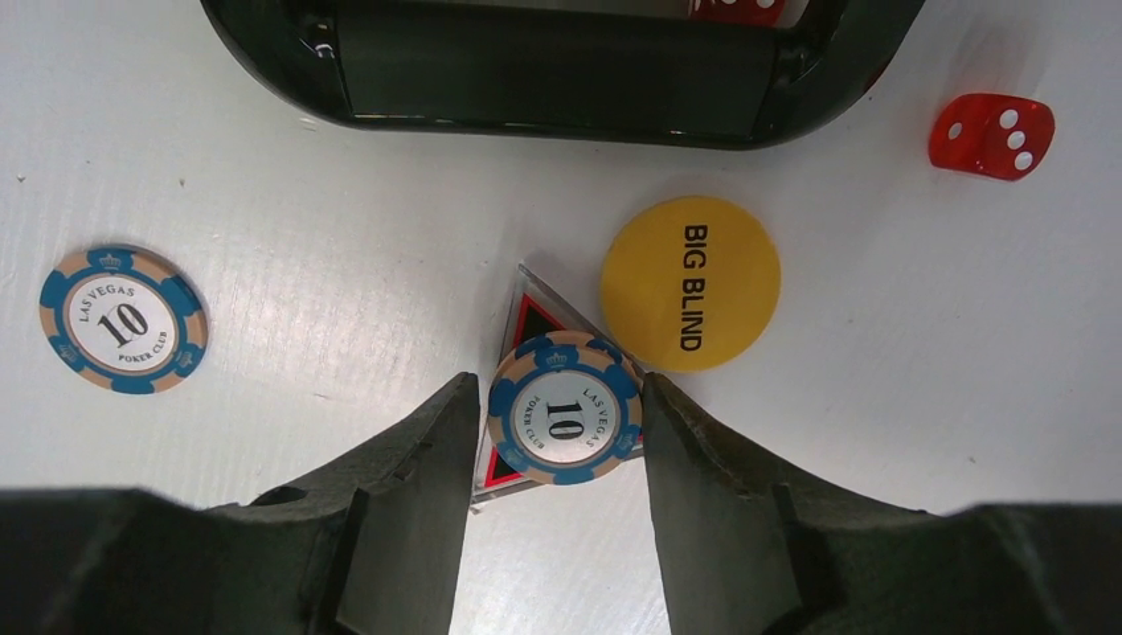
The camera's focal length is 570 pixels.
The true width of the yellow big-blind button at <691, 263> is 0.048 meters.
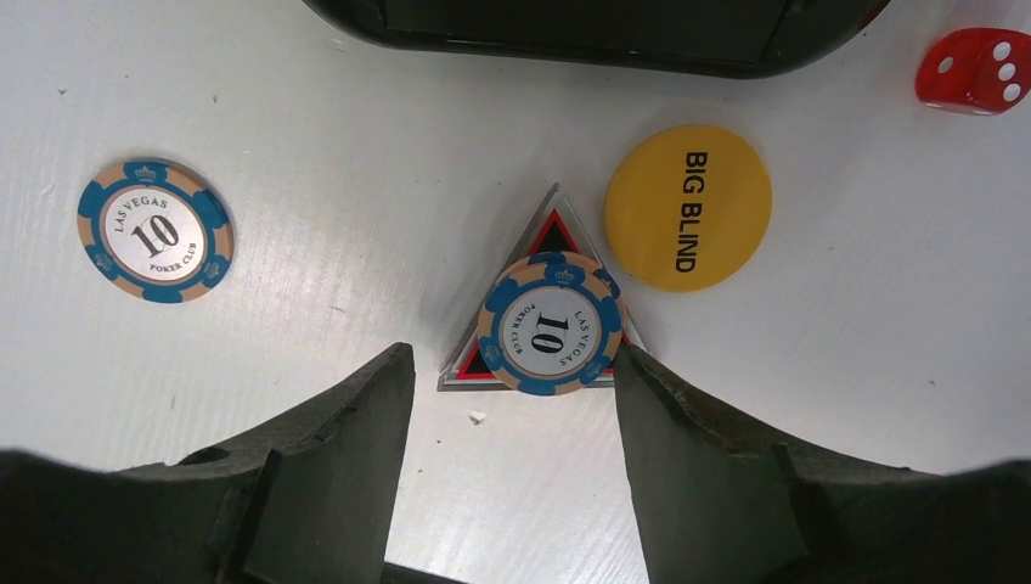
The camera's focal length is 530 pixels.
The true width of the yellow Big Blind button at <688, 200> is 0.048 meters.
